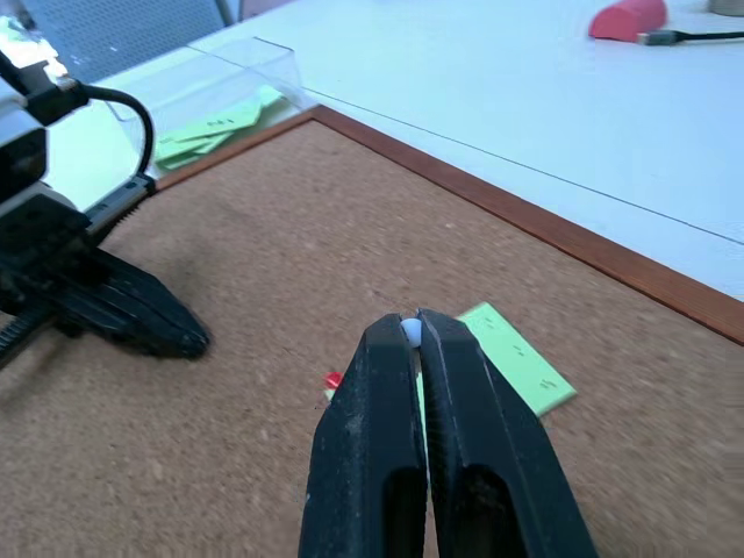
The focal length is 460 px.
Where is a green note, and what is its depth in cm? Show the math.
Location: (530, 374)
Edge pixels: (467, 312), (557, 404)
Apparent size = √((557 - 467)² + (404 - 312)²) = 129 px
True size ≈ 5.0 cm
Distance from the camera = focal length · true size / apparent size = 460 · 5.0 / 129 = 17.8 cm
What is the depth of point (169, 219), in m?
0.296
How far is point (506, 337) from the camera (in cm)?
17.8
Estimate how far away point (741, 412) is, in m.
0.141
